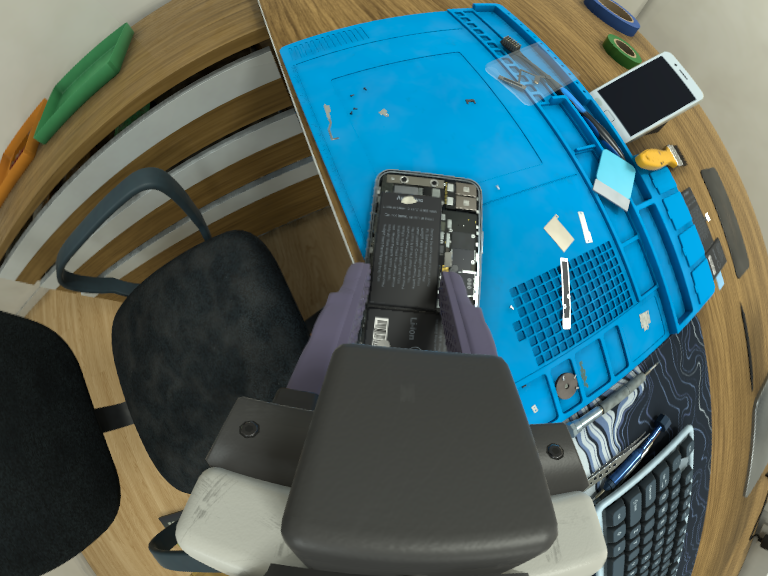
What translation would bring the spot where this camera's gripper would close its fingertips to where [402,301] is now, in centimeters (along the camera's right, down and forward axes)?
(-0.1, 1.2, 0.0)

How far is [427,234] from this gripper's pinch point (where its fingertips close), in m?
0.03

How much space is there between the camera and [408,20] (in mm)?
237

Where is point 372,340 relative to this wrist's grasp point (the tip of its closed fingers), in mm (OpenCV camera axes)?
(-18, 33, -4)

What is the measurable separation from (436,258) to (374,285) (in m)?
0.04

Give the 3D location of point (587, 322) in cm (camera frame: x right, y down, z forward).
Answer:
(15.3, 2.6, 18.8)

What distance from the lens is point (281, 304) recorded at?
48.6cm

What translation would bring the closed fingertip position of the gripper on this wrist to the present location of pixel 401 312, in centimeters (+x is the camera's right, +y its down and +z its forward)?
(-0.2, 1.8, -0.1)

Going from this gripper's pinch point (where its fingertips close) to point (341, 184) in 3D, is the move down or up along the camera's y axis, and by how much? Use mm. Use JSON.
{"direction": "up", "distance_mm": 70}

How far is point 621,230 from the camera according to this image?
0.20 metres

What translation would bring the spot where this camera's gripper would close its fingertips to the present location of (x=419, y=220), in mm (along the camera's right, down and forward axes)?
(10, -37, 11)

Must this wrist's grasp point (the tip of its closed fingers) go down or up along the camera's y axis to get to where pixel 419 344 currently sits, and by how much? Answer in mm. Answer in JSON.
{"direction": "down", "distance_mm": 36}

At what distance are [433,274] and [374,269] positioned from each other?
0.03 metres

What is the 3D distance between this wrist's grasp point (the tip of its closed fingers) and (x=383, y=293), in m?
0.01

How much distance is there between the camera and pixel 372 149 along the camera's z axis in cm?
20.9

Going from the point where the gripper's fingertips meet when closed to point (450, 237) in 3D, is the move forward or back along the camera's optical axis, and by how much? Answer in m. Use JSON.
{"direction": "forward", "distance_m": 0.024}

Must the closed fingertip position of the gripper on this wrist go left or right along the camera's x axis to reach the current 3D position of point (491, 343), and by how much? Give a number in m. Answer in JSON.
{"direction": "right", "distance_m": 0.028}

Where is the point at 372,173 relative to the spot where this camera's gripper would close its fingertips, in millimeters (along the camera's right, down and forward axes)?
(-20, -78, 36)

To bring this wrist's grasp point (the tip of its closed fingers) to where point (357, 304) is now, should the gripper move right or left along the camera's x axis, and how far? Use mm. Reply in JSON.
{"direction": "left", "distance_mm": 23}

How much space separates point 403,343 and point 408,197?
0.09 m
